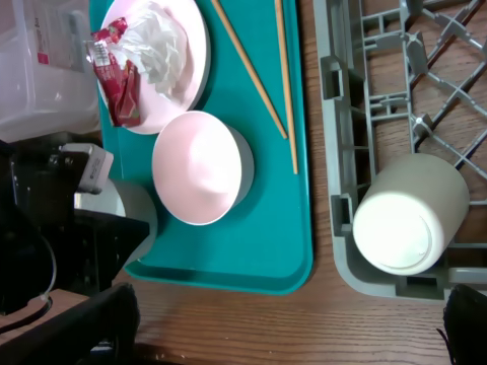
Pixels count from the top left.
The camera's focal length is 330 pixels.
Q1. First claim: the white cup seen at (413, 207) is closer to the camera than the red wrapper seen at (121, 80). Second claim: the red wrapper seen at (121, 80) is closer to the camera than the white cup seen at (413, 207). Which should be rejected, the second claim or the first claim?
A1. the second claim

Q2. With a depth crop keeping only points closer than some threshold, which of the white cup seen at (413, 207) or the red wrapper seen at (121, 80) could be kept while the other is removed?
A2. the white cup

